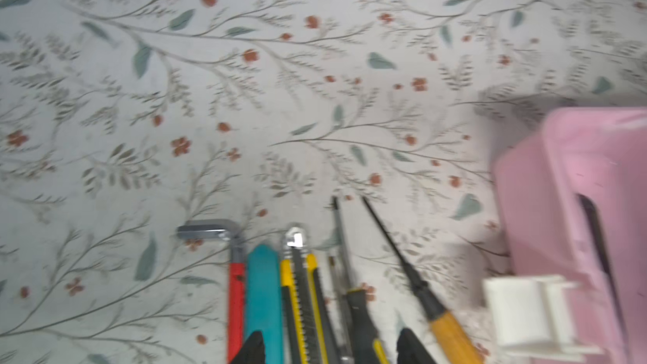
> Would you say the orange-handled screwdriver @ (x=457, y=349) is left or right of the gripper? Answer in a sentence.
For alignment with the orange-handled screwdriver @ (x=457, y=349), the direction of travel is right.
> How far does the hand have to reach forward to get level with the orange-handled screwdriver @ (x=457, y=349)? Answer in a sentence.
Along where the gripper points, the separation between its tips and the orange-handled screwdriver @ (x=457, y=349) is 64 mm.
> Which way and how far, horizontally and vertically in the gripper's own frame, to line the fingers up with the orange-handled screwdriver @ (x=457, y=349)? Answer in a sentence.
To line the gripper up with the orange-handled screwdriver @ (x=457, y=349) in its own frame, it should move 96 mm right and 96 mm down.
